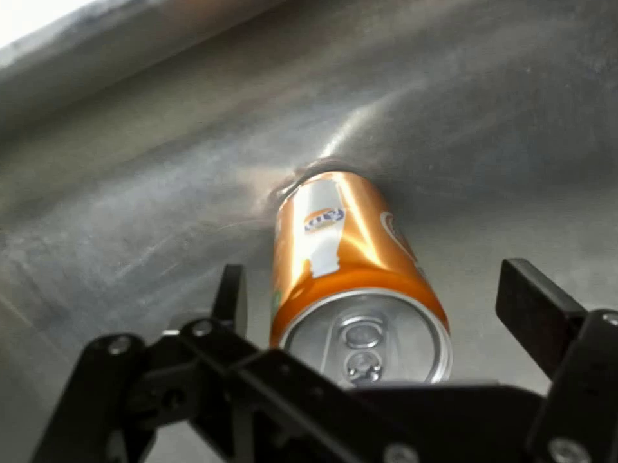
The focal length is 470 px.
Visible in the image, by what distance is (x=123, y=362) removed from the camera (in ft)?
0.33

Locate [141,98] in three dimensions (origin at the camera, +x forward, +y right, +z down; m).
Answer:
(0.213, -0.077, -0.061)

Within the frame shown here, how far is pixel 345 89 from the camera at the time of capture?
0.711 feet

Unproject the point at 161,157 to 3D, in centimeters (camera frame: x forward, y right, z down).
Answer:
(22.5, -7.1, -3.6)

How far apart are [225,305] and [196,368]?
23 millimetres

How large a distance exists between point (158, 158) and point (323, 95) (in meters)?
0.08

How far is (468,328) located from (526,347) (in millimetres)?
132

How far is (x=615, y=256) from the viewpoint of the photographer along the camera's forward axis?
25.5 cm

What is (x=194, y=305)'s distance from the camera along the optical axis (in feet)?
0.86

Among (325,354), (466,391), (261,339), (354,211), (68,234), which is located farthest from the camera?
(261,339)

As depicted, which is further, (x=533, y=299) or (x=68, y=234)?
(x=68, y=234)

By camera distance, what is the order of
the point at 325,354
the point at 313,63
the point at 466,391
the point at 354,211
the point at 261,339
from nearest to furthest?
the point at 466,391 → the point at 325,354 → the point at 354,211 → the point at 313,63 → the point at 261,339

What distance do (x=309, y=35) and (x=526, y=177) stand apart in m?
0.12

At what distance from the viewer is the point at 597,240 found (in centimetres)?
25.1

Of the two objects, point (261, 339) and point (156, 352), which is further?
point (261, 339)

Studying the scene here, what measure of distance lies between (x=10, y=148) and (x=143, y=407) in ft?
0.54

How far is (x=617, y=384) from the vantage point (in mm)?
92

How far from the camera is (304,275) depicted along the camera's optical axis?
15.9 cm

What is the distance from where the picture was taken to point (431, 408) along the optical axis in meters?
0.09

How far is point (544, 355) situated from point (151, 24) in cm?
19.4

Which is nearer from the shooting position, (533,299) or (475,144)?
(533,299)

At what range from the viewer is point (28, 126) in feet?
0.69

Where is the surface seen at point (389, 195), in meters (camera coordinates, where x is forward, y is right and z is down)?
(0.239, 0.040, -0.018)
